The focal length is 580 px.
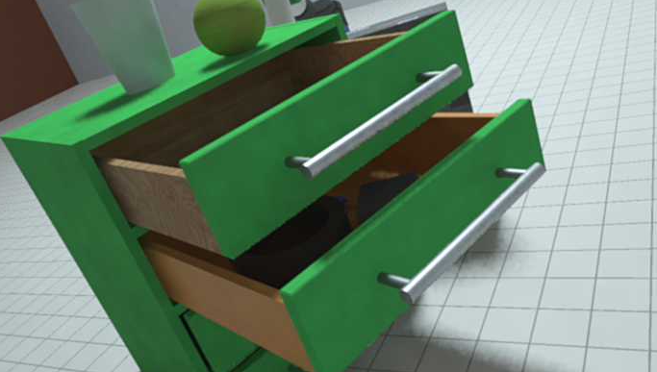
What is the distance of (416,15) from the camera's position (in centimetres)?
71.8

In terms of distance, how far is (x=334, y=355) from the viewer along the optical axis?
14.40 inches

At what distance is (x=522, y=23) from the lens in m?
1.706

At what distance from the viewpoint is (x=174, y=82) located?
572 millimetres

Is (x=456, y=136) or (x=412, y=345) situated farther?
(x=412, y=345)

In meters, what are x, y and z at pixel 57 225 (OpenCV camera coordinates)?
(-0.307, 0.045, 0.666)

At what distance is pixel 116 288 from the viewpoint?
609 mm

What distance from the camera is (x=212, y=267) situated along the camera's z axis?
43.3 centimetres

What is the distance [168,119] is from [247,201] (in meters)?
0.262

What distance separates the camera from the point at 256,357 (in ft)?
1.896

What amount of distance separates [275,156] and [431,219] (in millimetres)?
120

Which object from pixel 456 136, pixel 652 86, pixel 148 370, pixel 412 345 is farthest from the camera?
pixel 652 86

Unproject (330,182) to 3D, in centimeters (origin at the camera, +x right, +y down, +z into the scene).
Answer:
(0.1, -0.3, 42.1)

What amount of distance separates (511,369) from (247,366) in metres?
0.254

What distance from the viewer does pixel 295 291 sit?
341 mm

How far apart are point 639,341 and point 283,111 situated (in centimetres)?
40.2
